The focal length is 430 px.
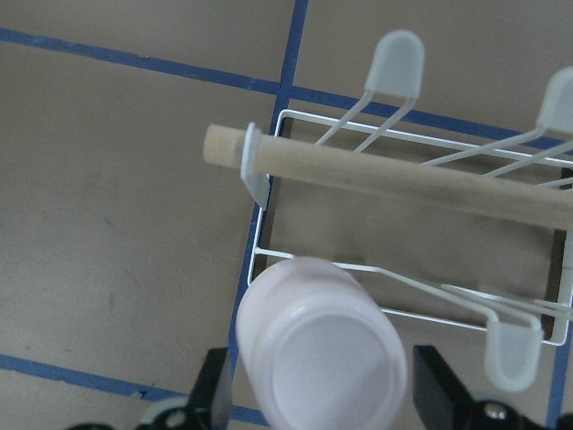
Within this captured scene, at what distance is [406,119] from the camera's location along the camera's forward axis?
1.054 ft

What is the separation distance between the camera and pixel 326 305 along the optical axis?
15.9 centimetres

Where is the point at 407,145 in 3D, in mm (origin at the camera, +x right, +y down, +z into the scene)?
(90, -52, 318)

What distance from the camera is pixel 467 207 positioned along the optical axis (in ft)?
0.478

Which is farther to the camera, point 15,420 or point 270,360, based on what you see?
point 15,420

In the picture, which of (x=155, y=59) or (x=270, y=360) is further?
(x=155, y=59)

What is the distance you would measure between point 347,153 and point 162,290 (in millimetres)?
216

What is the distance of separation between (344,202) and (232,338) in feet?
0.424

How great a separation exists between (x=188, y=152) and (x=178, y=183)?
2.5 cm

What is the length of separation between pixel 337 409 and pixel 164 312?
188 mm

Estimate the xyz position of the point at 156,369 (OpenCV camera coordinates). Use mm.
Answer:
(-94, 112, 309)

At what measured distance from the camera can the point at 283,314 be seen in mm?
161

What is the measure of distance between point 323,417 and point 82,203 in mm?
245

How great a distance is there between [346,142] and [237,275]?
12.9 cm

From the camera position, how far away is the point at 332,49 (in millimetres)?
325

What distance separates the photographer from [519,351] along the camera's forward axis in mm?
156

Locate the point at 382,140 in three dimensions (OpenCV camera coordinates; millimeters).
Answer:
(72, -56, 318)

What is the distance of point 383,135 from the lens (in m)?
0.319

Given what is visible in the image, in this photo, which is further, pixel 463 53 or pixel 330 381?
pixel 463 53

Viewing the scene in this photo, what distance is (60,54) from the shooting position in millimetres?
325

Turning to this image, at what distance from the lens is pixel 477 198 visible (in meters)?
0.144
